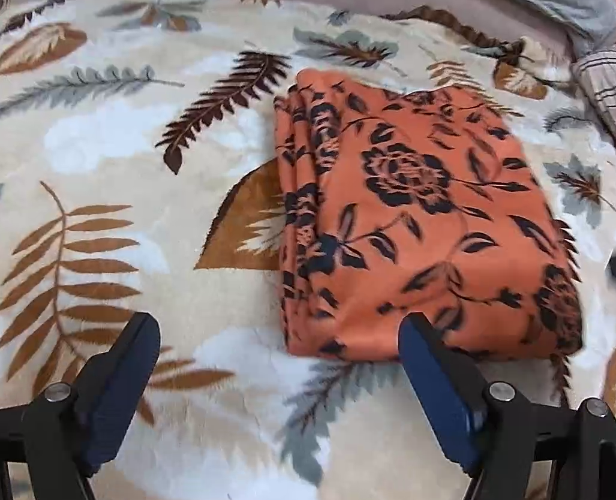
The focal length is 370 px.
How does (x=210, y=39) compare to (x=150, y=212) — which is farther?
(x=210, y=39)

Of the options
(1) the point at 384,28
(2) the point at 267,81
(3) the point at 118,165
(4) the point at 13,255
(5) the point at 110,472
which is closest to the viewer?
(5) the point at 110,472

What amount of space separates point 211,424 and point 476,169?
0.267 metres

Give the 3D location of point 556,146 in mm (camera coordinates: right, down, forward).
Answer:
(361, -138, 425)

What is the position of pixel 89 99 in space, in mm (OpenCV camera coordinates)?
(-205, -140, 280)

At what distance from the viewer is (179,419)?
172 mm

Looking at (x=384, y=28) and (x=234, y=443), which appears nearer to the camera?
(x=234, y=443)

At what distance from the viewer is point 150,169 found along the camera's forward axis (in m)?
0.258

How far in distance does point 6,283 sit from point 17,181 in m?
0.092

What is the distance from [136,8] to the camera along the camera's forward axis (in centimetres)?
37.9

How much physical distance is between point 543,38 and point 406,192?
0.599 metres

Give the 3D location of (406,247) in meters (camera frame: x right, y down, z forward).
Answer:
(0.060, -0.001, 0.217)

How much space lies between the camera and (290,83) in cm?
35.4

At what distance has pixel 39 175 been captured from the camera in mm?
225

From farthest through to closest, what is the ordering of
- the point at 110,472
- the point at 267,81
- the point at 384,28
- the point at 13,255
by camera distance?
1. the point at 384,28
2. the point at 267,81
3. the point at 13,255
4. the point at 110,472

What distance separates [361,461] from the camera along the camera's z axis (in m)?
0.179

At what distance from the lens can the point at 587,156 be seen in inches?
17.21

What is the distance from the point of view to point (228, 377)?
0.191 metres

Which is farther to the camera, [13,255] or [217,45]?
[217,45]

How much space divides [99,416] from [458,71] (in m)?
0.573

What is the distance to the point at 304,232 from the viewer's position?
8.63 inches

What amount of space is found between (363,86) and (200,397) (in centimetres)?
28.4

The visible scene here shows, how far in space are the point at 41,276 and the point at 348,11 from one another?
55.8cm
